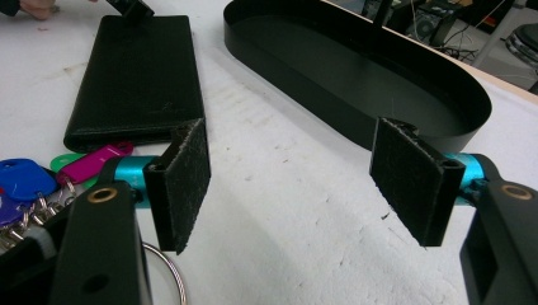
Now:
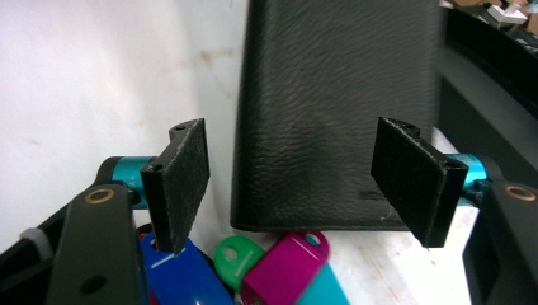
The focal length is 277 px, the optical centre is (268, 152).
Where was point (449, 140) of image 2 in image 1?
[263, 78]
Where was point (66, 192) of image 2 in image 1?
out of view
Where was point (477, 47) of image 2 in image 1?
[305, 15]
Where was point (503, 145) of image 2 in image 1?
[282, 66]
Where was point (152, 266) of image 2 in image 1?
[0, 173]
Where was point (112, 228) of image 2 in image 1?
on the gripper
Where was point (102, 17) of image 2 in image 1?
out of view
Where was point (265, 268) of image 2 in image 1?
[79, 163]
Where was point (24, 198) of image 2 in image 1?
out of view
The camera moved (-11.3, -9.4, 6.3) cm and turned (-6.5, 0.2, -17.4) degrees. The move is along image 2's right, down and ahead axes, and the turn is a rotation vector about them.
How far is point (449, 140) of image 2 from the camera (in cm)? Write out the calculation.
Same point in image 1: (263, 78)
Lens distortion: small
Without the rotation = (263, 78) rotated by (6.5, -0.2, 17.4) degrees = (290, 45)
Parallax in x = 290 - 449 = -159 px
Pixels from centre = 290 - 268 = 22 px
Depth = (focal length * move right - pixels from centre * move ahead) / parallax = (277 * (-11.3) - 22 * 6.3) / (-159) = (-3130.1 - 138.6) / (-159) = -3268.7 / (-159) = 20.6 cm
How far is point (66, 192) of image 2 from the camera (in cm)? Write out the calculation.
Same point in image 1: out of view, so can't triangulate
Depth ≈ 11.1 cm
